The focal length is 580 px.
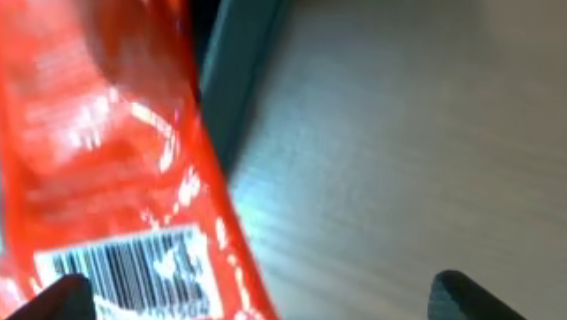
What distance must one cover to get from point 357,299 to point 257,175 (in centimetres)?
7.0

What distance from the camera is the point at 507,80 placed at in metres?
0.19

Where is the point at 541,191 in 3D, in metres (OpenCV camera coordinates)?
(0.091, 0.011, 0.208)

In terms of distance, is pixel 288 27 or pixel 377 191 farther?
pixel 377 191

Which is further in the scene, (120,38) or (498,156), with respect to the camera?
(498,156)

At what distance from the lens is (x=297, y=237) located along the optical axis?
0.24 meters

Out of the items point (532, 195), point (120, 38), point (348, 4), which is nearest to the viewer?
point (120, 38)

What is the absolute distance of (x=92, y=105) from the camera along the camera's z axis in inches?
4.97

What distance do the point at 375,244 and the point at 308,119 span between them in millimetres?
60

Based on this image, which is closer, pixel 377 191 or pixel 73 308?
pixel 73 308

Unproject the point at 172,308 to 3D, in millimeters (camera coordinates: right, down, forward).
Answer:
(-24, 32, 127)

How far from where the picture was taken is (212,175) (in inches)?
4.87

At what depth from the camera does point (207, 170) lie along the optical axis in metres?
0.12

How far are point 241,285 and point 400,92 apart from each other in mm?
104

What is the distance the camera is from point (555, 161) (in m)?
0.20

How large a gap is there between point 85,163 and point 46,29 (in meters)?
0.03

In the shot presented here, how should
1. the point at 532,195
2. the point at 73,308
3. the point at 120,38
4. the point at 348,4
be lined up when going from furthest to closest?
the point at 532,195
the point at 348,4
the point at 120,38
the point at 73,308

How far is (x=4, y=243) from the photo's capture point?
137mm

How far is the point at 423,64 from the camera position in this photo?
0.19 metres

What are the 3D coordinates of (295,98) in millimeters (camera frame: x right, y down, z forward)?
(4, -23, 208)

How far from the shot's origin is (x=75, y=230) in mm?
131

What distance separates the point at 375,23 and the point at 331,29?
15 mm

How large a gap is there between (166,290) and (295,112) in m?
0.10
